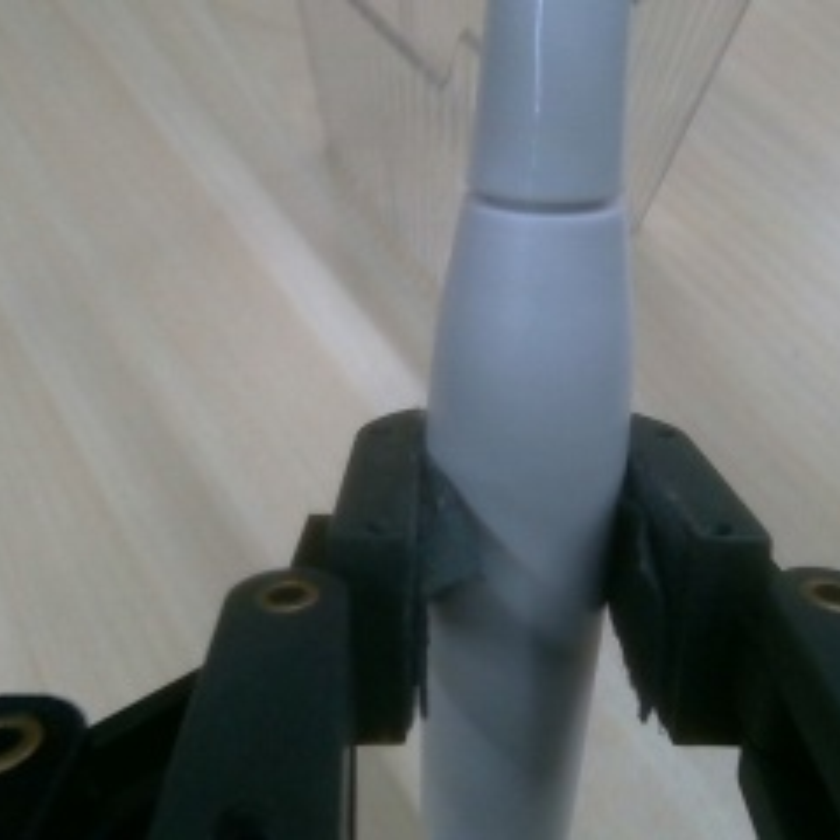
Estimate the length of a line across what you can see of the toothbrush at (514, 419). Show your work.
True span ≈ 2.3 cm
Opposite edges: (428, 418), (628, 421)
Span in pixels = √((628 − 428)² + (421 − 418)²) = 200 px
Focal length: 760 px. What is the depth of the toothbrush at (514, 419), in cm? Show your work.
Depth = focal length × true span ÷ span in pixels = 760 × 2.3 ÷ 200 = 8.7 cm
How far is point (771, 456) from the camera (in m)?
0.242
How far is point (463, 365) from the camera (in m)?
0.083
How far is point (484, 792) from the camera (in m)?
0.105
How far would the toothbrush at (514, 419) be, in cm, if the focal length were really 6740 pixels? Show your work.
Depth = focal length × true span ÷ span in pixels = 6740 × 2.3 ÷ 200 = 77.5 cm
